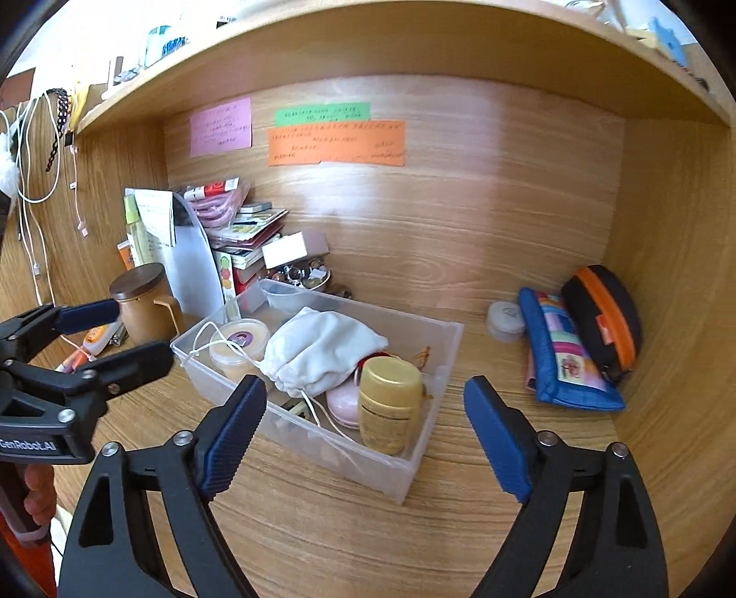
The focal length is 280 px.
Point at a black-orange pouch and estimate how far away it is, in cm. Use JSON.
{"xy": [603, 313], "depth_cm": 22.6}
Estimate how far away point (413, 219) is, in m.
0.382
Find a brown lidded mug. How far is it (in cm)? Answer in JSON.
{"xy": [145, 298], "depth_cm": 27.6}
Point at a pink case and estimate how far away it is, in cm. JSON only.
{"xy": [342, 404], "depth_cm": 23.9}
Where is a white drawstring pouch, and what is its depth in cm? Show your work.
Pixel: (322, 350)
Edges: (293, 316), (344, 381)
Size in pixels = √((344 − 293)² + (381 − 316)²) = 83 px
Physical size ≈ 7.4 cm
Depth = focal length × physical size / size in pixels = 280 × 7.4 / 83 = 25.0 cm
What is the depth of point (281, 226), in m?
0.430
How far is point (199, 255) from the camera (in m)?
0.352
